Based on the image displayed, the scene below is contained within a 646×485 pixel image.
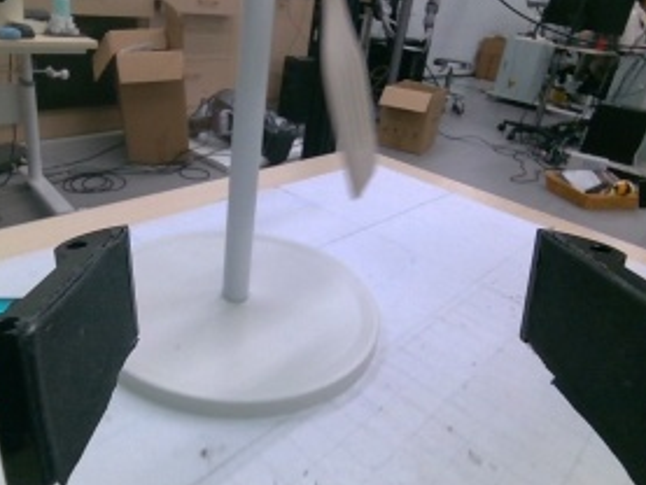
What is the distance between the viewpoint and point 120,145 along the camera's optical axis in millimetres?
2501

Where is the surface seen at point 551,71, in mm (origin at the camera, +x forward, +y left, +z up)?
(3918, -1709, 1292)

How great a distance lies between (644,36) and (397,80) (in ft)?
5.426

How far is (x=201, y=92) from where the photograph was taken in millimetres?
2961

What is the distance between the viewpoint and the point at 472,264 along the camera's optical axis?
0.497 meters

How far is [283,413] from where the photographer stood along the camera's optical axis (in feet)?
0.949

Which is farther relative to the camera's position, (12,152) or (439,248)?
(12,152)

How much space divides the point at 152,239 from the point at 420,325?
0.242 meters

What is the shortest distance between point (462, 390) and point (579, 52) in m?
4.198

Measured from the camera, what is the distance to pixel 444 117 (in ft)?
13.519

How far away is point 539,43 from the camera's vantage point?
4.061 m

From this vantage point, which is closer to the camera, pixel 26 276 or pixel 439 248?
pixel 26 276

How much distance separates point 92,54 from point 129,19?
33.4 centimetres

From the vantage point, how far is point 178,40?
2289 millimetres

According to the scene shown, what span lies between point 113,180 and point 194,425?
2.049 meters

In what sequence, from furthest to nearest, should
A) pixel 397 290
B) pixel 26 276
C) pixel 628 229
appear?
pixel 628 229, pixel 397 290, pixel 26 276

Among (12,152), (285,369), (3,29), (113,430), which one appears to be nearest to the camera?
(113,430)

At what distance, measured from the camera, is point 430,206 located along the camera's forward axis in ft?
2.028

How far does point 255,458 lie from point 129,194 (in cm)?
192.2

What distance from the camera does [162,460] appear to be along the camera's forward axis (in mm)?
249

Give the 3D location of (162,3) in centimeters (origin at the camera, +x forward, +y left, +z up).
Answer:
(254.8, 84.2, 125.1)

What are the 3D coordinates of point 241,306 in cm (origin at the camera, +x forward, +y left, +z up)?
(35.8, 5.8, -4.5)

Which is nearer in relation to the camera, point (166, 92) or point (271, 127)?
point (166, 92)
